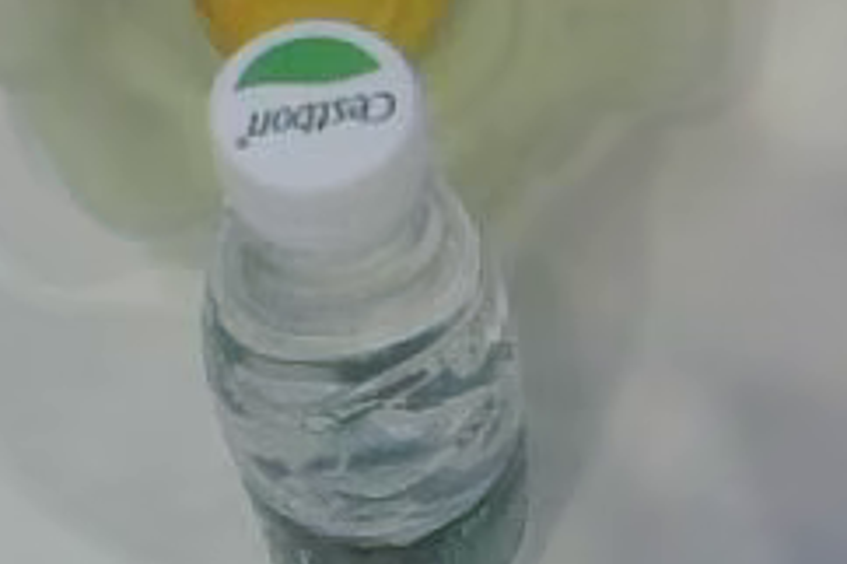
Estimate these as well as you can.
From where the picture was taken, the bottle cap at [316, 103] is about 10 inches away.
